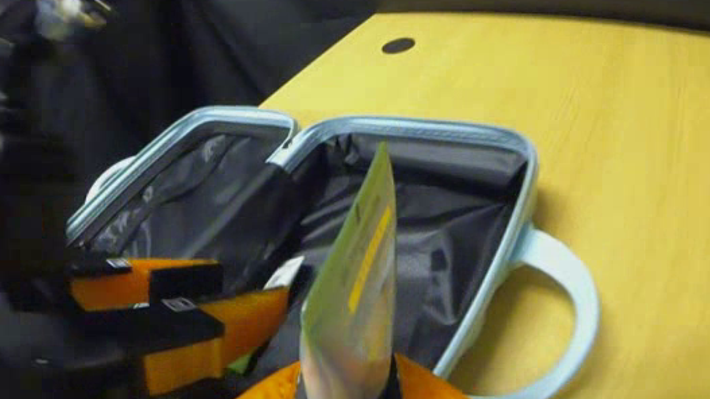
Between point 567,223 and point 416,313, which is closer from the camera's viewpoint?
point 416,313

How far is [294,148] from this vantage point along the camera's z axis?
1.346 ft

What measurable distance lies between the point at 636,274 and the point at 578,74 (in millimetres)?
313

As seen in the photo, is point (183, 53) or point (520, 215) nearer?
point (520, 215)

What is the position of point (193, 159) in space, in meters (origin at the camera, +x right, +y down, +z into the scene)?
(-0.206, -0.056, 0.518)

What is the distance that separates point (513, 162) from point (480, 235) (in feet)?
0.240

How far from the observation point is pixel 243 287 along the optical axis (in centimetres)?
34.7

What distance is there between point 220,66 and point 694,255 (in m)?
0.981

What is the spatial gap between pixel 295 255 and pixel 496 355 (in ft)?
0.641

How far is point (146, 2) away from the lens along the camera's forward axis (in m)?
0.730

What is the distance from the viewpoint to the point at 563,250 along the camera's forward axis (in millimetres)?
279

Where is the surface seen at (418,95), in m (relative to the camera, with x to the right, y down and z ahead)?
(0.084, -0.155, 0.544)

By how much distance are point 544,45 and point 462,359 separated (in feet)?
1.624

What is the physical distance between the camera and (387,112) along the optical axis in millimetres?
537

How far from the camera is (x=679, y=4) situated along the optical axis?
0.428 m

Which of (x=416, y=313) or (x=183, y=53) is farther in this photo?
(x=183, y=53)

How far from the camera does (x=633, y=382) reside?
22.5 cm

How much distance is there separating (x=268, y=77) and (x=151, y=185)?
1.919 ft

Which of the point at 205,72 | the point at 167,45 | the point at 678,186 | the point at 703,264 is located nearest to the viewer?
the point at 703,264

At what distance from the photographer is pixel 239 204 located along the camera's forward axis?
0.373m

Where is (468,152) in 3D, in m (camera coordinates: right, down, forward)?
(0.094, -0.043, 0.347)

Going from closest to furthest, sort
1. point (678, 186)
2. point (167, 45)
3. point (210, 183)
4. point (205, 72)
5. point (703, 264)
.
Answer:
point (703, 264) → point (678, 186) → point (210, 183) → point (167, 45) → point (205, 72)

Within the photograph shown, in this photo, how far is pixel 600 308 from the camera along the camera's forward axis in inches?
10.84
